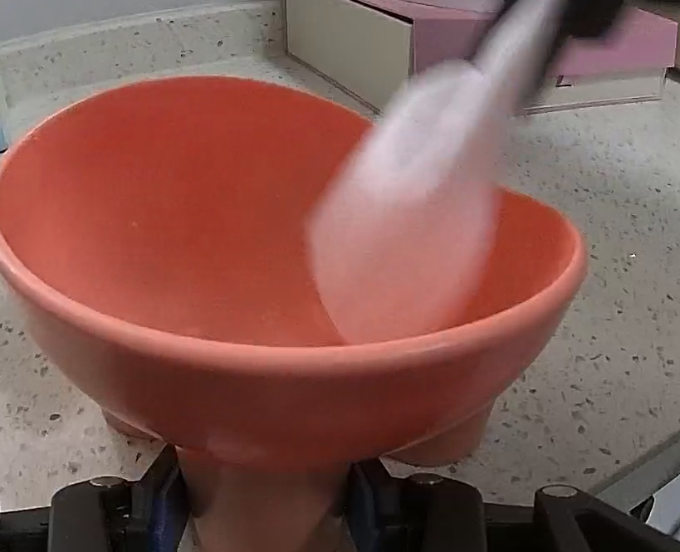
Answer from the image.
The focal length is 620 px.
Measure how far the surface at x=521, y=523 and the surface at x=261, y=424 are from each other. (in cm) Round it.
around 4cm
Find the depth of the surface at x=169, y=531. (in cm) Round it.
around 10cm
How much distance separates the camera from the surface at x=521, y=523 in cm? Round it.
around 9cm
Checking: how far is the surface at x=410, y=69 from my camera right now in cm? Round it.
around 33cm
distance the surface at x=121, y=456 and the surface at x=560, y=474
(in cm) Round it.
around 13cm
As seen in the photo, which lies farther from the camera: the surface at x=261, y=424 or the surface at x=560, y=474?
the surface at x=560, y=474
